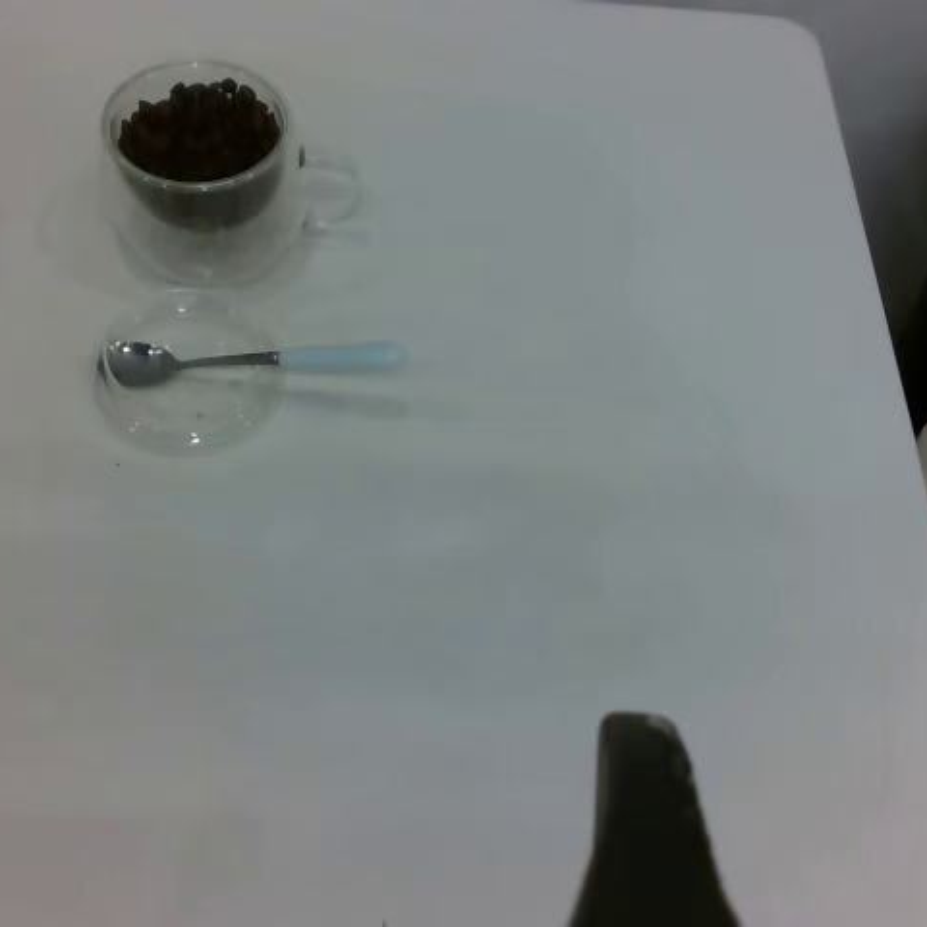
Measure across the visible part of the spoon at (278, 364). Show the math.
Physical span ≈ 13.6 cm
Endpoints: (109, 363), (400, 366)
Apparent span = √((400 - 109)² + (366 - 363)²) = 291 px
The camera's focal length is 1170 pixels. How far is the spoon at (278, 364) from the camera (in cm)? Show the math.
Depth = focal length × physical span / apparent span = 1170 × 13.6 / 291 = 54.7 cm
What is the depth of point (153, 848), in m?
0.442
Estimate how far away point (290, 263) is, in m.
0.589
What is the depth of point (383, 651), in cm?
48.9
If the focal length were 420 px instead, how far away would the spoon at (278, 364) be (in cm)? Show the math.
Depth = focal length × physical span / apparent span = 420 × 13.6 / 291 = 19.6 cm
